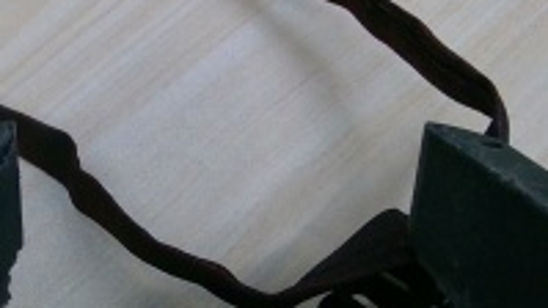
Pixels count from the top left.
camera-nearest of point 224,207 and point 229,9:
point 224,207
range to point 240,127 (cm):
16.1
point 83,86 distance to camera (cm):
15.8
